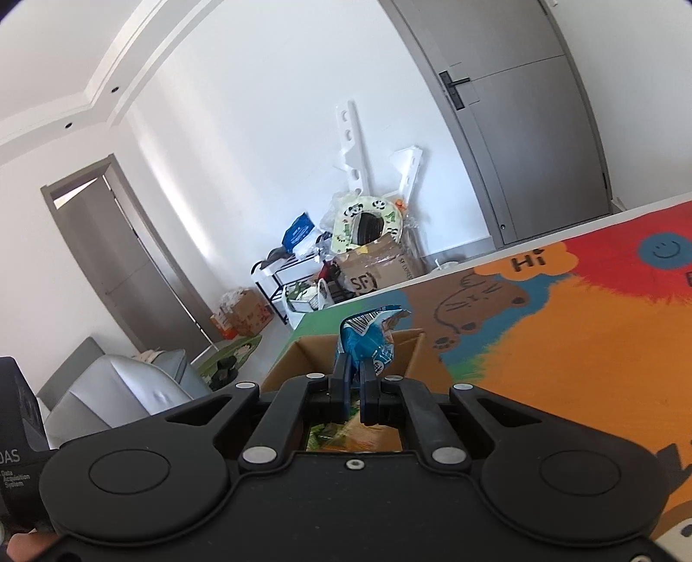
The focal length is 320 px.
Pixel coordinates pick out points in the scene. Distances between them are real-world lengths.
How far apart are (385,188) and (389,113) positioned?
1.476 feet

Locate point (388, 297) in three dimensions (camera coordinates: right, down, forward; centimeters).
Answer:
(5.7, 2.0, 55.0)

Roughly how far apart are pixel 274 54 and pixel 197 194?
4.080ft

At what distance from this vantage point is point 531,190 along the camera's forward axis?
5.364 feet

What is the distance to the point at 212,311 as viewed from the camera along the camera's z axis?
9.099ft

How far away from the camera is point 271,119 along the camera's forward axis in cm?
181.6

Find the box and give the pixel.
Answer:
(411, 346)

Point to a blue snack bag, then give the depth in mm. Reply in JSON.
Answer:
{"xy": [366, 346], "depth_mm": 135}

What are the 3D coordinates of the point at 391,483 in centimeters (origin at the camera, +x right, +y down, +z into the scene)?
(0.6, 3.5, 5.0)

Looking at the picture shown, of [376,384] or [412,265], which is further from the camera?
[412,265]

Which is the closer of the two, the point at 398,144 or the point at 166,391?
the point at 166,391

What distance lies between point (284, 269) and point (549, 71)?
213.0 cm

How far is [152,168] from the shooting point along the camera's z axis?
87.92 inches

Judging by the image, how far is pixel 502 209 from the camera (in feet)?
5.748

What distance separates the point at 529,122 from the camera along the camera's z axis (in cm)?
143.2

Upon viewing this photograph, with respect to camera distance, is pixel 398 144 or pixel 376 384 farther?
pixel 398 144

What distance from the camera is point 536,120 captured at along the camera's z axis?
4.631ft

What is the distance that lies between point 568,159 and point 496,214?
1.886 feet

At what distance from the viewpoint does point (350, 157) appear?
1723mm
